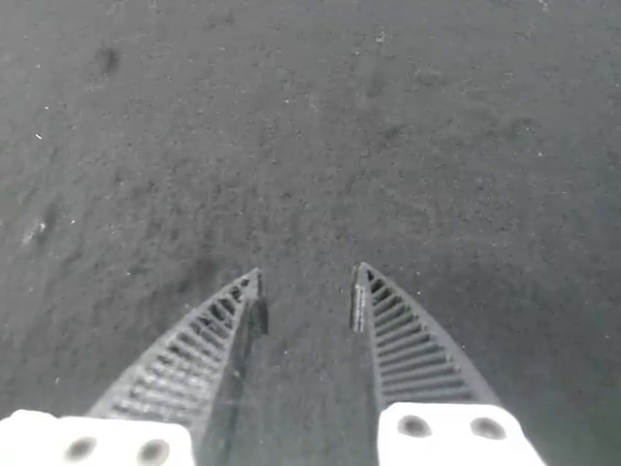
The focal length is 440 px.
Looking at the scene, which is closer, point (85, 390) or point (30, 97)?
point (85, 390)

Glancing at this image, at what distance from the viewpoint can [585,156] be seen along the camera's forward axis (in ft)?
0.63

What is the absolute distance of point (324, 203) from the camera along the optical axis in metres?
0.20

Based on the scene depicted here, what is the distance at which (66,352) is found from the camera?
192mm

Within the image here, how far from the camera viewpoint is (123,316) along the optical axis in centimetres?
19.5

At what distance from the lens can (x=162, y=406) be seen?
8.5 centimetres

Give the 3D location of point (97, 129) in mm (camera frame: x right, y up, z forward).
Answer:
(-115, 54, 245)

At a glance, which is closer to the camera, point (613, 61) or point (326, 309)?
point (326, 309)

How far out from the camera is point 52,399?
18.4 centimetres

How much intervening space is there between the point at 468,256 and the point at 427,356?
9.6cm

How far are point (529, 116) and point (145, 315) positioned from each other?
195mm

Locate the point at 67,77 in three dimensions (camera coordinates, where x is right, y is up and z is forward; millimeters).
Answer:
(-144, 90, 268)

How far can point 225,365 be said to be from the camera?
0.312 feet

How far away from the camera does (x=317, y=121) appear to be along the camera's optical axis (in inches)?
8.78

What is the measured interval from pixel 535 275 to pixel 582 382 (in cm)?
4.1

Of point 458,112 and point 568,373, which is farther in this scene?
point 458,112

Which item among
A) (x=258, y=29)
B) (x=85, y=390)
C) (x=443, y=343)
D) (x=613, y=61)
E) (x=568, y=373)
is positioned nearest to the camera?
(x=443, y=343)

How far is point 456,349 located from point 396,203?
0.11m

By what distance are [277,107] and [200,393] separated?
6.79 inches

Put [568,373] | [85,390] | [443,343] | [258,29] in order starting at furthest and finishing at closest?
[258,29] > [85,390] > [568,373] > [443,343]

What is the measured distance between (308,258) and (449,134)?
0.09 m

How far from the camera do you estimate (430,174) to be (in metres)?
0.20

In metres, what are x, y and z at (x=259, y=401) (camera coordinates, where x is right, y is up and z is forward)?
(-0.018, -0.067, 0.171)
